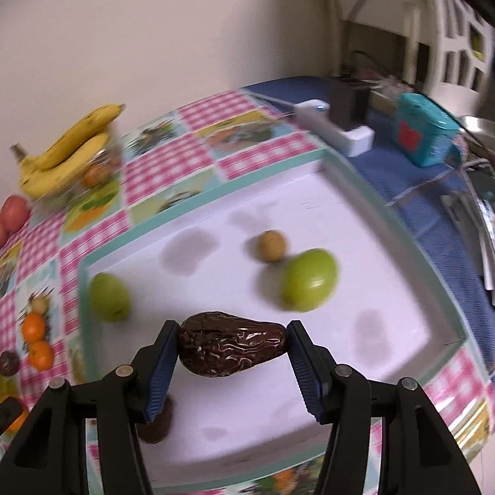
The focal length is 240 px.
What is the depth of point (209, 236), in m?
0.229
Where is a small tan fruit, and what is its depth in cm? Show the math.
Position in the image: (271, 242)
Edge pixels: (271, 230), (271, 262)
Size in the image = 262 - 230 = 32 px
True size: about 2.6 cm
Depth = focal length * true size / size in the image = 240 * 2.6 / 32 = 19.5 cm
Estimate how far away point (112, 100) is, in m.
0.332
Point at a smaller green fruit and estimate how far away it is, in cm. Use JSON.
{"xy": [108, 296], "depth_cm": 18.3}
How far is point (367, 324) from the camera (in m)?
0.162
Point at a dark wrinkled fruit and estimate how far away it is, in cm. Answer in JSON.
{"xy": [218, 343], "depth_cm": 9.7}
